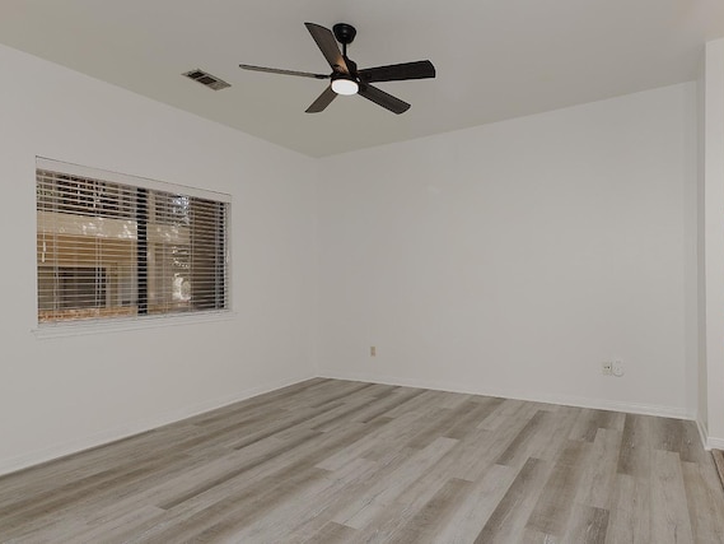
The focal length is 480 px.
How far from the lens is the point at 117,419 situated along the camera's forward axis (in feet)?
11.8

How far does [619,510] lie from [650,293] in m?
2.19

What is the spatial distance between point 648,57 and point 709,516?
2.88 meters

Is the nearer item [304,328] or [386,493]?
[386,493]

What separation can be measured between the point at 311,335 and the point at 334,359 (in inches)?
15.6

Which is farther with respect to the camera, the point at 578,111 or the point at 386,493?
the point at 578,111

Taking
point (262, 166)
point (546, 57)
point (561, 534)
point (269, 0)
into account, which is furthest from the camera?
point (262, 166)

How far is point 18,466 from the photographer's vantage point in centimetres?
298

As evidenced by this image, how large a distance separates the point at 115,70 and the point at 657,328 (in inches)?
182

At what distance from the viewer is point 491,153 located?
15.6ft

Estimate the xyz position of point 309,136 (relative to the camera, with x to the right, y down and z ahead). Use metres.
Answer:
(-0.54, -1.40, 4.99)

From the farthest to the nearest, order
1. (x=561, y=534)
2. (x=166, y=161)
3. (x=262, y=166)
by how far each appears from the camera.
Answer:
(x=262, y=166), (x=166, y=161), (x=561, y=534)

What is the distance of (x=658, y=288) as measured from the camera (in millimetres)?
4004

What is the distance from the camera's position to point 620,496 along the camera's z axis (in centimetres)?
257

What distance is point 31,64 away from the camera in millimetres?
3144

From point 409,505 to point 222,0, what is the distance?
2851 millimetres

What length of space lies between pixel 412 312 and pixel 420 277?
394mm

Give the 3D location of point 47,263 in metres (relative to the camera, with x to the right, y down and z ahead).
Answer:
(-2.17, -0.06, 3.28)

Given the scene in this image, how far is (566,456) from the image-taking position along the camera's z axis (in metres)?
3.13

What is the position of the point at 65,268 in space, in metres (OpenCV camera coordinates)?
(-2.12, -0.03, 3.40)

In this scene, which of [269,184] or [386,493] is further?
[269,184]

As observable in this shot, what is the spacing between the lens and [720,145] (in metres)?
3.21

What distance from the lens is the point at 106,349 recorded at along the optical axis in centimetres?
355
